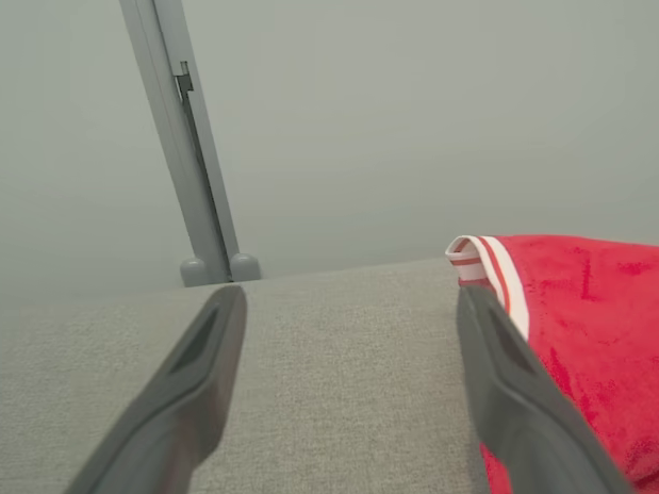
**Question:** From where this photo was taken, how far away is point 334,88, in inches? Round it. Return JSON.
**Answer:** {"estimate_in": 26}

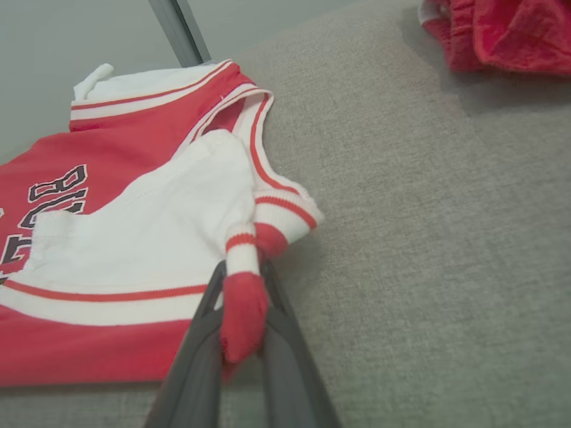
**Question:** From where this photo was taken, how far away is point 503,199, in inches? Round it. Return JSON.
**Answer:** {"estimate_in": 5}

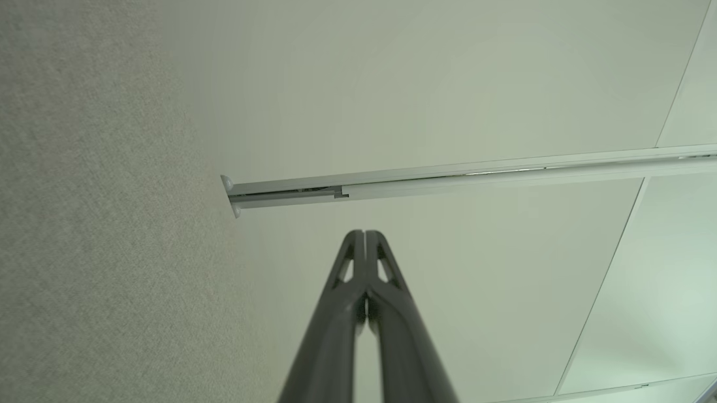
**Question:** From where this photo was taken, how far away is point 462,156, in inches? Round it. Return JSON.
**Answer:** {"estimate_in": 30}

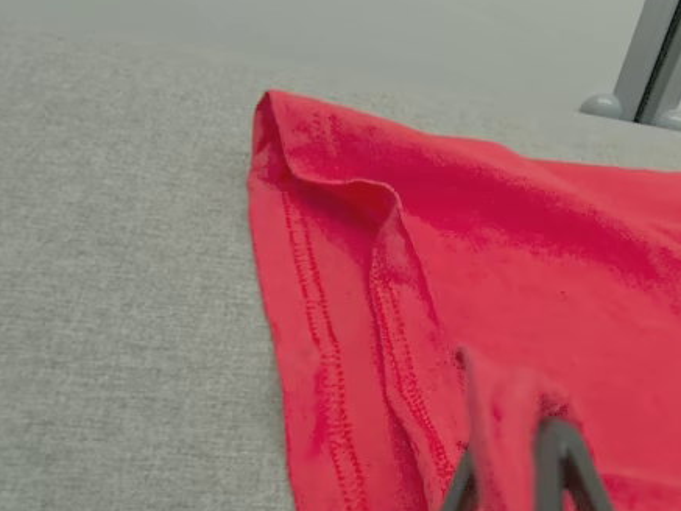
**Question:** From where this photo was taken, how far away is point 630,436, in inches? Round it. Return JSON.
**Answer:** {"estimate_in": 8}

